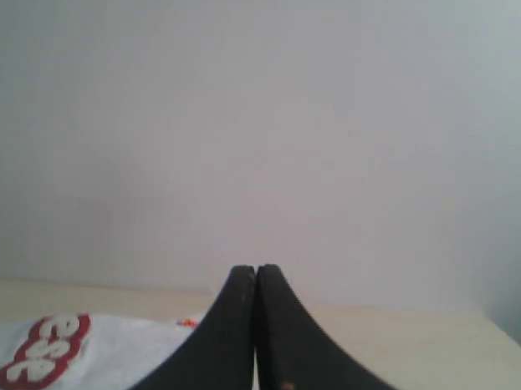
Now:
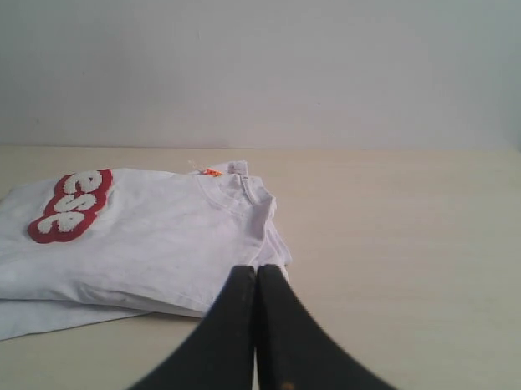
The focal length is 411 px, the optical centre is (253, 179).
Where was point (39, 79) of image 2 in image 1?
[37, 218]
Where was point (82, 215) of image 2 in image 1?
[53, 364]
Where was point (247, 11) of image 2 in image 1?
[238, 175]
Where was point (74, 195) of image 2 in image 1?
[48, 341]
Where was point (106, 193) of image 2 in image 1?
[81, 340]
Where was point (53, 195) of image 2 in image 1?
[27, 338]
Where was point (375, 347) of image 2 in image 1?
out of view
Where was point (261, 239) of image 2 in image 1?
out of view
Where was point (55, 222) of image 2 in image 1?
[24, 369]
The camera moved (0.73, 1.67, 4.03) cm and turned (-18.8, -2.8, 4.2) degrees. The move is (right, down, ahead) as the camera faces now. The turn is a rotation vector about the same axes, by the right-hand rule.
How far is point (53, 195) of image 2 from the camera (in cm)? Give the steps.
Same point in image 1: (27, 338)
Lens distortion: small
Without the rotation = (27, 338) rotated by (18.8, 2.8, -4.2) degrees = (74, 208)
Disparity in x = 74 − 53 = 21 px
Pixels from centre = 74 − 253 = -179 px
Depth = (focal length × move right − pixels from centre × move ahead) / disparity = (411 × 0.73 − (-179) × 4.03) / 21 = (300.03 − (-721.37)) / 21 = 1021.4 / 21 = 48.6 cm
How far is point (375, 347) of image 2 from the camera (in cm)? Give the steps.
Same point in image 1: out of view, so can't triangulate
Depth by eye ≈ 35.4 cm
